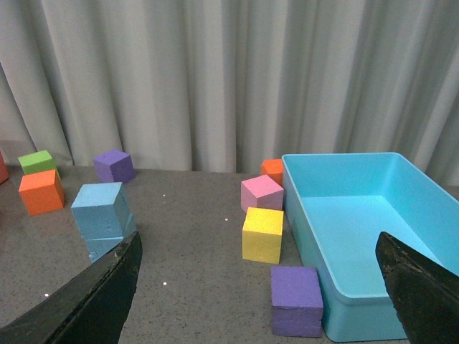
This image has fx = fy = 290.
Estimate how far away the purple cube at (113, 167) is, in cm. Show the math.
Real span: about 8.1 cm
Edge pixels: (96, 171), (131, 163)
Apparent span = sqrt((131 - 96)^2 + (171 - 163)^2) = 36 px
Depth = focal length * real span / apparent span = 290 * 8.1 / 36 = 65.2 cm
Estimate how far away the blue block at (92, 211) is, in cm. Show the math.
Real span: about 8.0 cm
Edge pixels: (72, 213), (128, 208)
Apparent span = sqrt((128 - 72)^2 + (213 - 208)^2) = 56 px
Depth = focal length * real span / apparent span = 290 * 8.0 / 56 = 41.4 cm
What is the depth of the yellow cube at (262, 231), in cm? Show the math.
Real span: about 8.4 cm
Edge pixels: (259, 261), (265, 209)
Apparent span = sqrt((265 - 259)^2 + (261 - 209)^2) = 52 px
Depth = focal length * real span / apparent span = 290 * 8.4 / 52 = 46.8 cm
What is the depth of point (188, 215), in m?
0.562
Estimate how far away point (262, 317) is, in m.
0.376
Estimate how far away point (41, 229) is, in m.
0.528
